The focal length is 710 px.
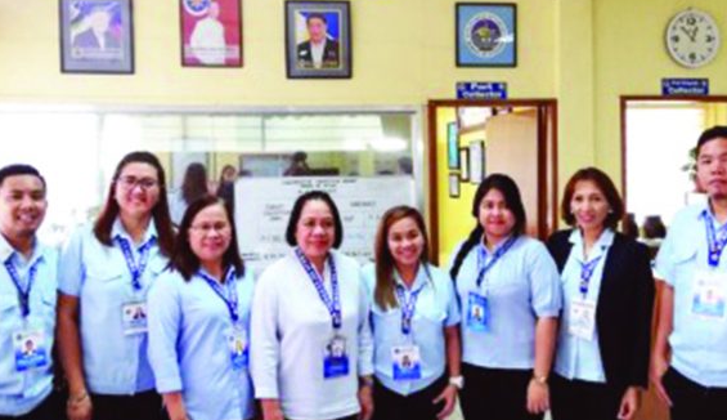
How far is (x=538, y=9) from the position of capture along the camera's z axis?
4.66 metres

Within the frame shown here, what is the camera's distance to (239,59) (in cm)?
441

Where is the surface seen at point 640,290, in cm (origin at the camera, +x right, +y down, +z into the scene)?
(91, 26, 234)

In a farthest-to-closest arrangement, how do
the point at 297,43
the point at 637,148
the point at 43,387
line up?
the point at 637,148 > the point at 297,43 > the point at 43,387

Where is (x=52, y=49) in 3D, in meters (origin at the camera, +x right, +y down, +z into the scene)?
(-1.85, -0.95, 4.23)

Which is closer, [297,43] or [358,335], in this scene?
[358,335]

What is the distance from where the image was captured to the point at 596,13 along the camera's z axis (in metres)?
4.69

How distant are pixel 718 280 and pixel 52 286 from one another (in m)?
2.00

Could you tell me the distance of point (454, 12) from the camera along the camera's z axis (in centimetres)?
458

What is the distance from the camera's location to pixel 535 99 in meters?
4.68

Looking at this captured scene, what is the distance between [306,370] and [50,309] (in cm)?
79

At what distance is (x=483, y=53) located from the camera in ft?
15.1

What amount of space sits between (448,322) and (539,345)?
31 cm

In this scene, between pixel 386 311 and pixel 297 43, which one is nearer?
pixel 386 311

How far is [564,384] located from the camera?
241 cm

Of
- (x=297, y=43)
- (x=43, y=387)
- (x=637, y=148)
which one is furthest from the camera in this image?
(x=637, y=148)

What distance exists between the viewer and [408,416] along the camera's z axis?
235 cm

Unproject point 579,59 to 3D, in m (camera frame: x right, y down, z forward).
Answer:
(1.41, -0.98, 4.65)

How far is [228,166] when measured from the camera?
4460mm

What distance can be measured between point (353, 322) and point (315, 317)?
0.14 m

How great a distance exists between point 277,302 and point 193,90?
2.56 m

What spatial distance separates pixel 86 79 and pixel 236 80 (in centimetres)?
88
